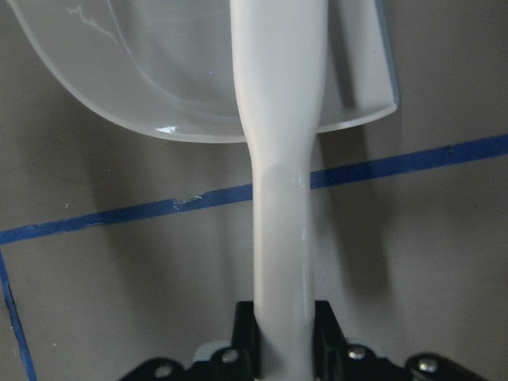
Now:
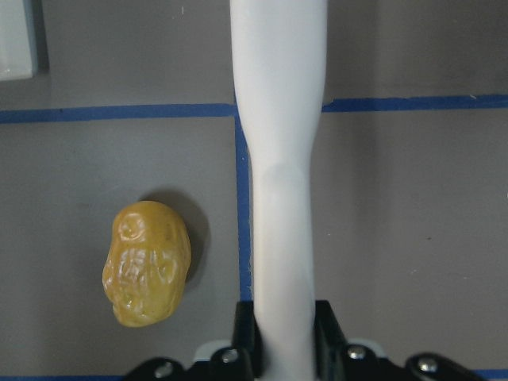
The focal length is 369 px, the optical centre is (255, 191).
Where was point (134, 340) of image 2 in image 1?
out of view
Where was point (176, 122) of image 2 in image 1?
out of view
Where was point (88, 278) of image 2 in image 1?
out of view
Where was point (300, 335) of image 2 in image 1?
moved
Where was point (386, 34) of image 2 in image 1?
out of view
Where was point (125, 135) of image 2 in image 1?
out of view
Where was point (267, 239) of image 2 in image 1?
moved
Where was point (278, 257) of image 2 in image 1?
moved
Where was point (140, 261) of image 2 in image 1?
out of view
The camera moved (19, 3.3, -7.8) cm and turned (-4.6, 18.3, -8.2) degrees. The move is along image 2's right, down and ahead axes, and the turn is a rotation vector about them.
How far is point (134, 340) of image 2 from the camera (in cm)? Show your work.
Same point in image 1: out of view, so can't triangulate
Depth ≈ 32.7 cm
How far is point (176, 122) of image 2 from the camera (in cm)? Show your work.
Same point in image 1: out of view, so can't triangulate
Depth ≈ 28.5 cm
